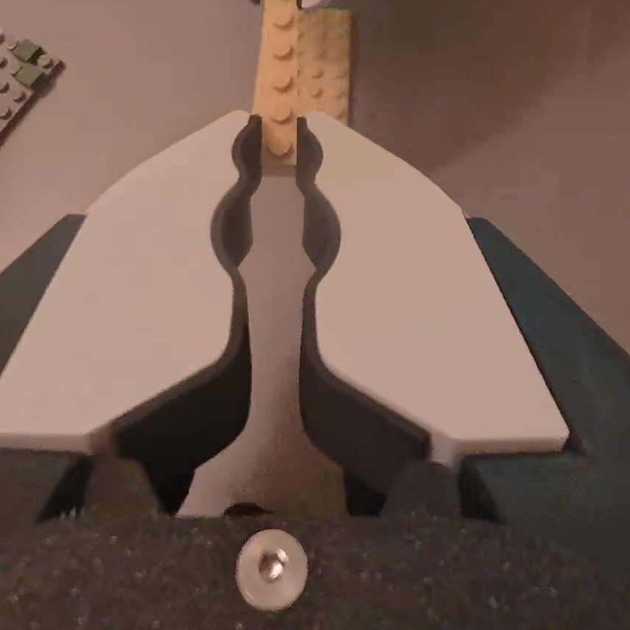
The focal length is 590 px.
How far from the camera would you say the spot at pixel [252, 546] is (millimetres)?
The spot at pixel [252, 546] lies at roughly 58 millimetres from the camera.
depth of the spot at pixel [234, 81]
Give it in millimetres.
The spot at pixel [234, 81] appears at a camera distance of 198 millimetres.
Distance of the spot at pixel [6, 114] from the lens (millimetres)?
The estimated depth of the spot at pixel [6, 114] from the camera is 191 millimetres.
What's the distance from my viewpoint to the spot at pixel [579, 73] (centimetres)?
The spot at pixel [579, 73] is at a depth of 19.6 centimetres.
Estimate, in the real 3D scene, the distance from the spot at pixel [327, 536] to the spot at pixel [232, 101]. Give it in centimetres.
The segment joining the spot at pixel [327, 536] and the spot at pixel [232, 101] has a length of 17.0 centimetres.
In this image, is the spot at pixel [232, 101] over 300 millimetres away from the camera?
No.
